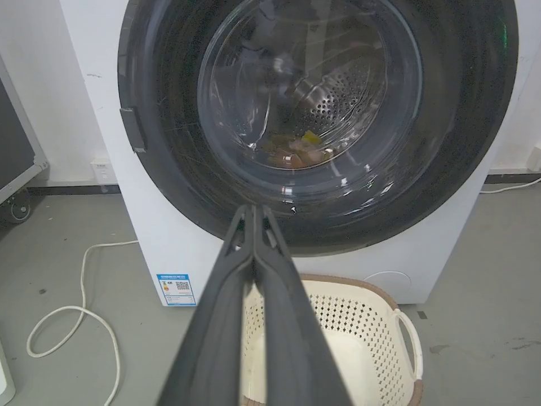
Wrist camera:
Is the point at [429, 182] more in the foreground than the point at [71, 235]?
yes
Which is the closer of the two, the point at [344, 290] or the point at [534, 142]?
the point at [344, 290]
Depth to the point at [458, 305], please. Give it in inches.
26.7 inches
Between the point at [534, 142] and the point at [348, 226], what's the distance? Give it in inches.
41.5 inches
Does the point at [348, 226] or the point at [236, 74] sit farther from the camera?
the point at [348, 226]
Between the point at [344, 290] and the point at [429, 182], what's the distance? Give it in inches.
10.6 inches
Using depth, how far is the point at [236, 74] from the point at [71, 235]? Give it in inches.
34.8 inches
